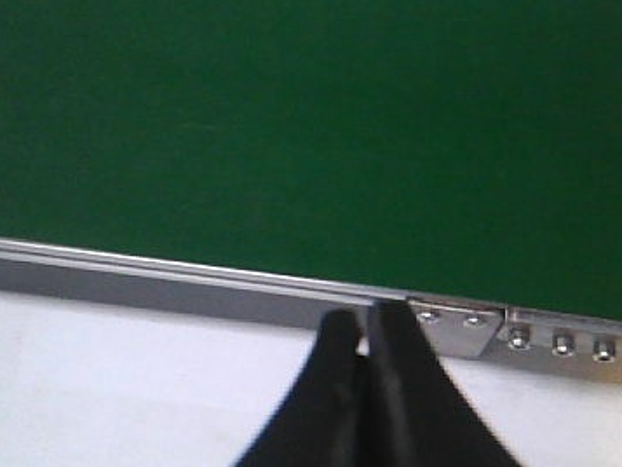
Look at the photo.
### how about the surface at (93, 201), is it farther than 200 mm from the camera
Yes

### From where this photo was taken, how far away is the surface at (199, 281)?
296 mm

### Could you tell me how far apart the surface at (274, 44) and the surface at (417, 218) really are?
86 mm

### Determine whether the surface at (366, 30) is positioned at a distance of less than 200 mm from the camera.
No

